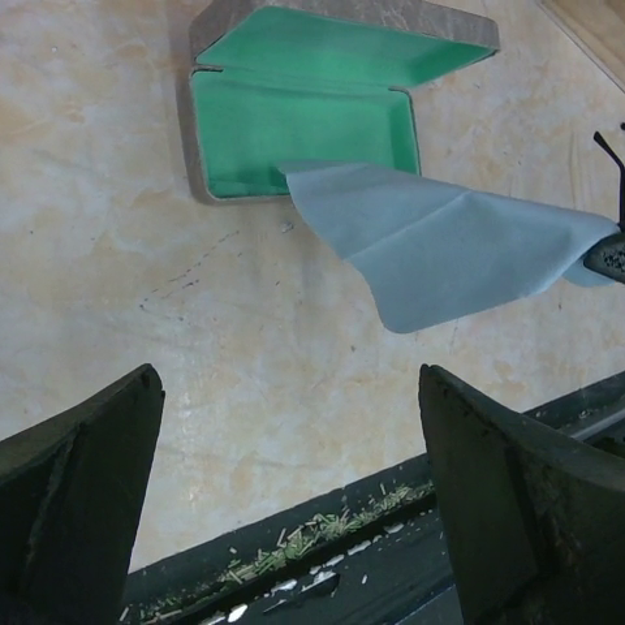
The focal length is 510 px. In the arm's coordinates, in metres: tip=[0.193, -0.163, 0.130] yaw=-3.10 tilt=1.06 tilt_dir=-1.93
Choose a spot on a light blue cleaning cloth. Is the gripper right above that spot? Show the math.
Light blue cleaning cloth: pixel (444, 253)
Spot straight below the gripper: (152, 365)
Error right in the picture ≈ 0.088 m
Error up in the picture ≈ 0.048 m
Picture right, in the arm's axes = (cos(yaw), sin(yaw)) = (cos(-3.10), sin(-3.10)) = (-0.999, -0.042)
Picture up, in the arm's axes = (-sin(yaw), cos(yaw)) = (0.042, -0.999)
Move = error right × picture right + error up × picture up = 0.088 × (-0.999, -0.042) + 0.048 × (0.042, -0.999) = (-0.086, -0.052) m
Target = tip + move = (0.193, -0.163) + (-0.086, -0.052) = (0.107, -0.215) m
Length of the move = √((-0.086)² + (-0.052)²) = 0.100 m
Lined up (within 0.02 m)? 0.100 ≥ 0.02, so no
